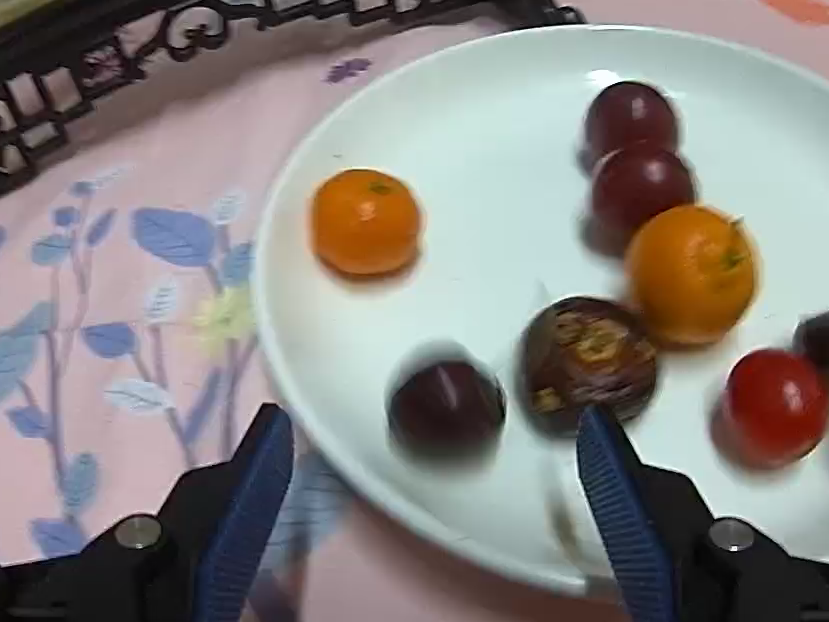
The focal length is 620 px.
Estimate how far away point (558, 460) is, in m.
0.158
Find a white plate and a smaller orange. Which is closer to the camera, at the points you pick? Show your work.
White plate: at (479, 125), depth ≈ 26.3 cm
Smaller orange: at (362, 211), depth ≈ 19.6 cm
Compare the depths: 19.6 < 26.3
Answer: smaller orange
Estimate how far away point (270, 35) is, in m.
0.364
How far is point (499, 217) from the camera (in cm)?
23.0
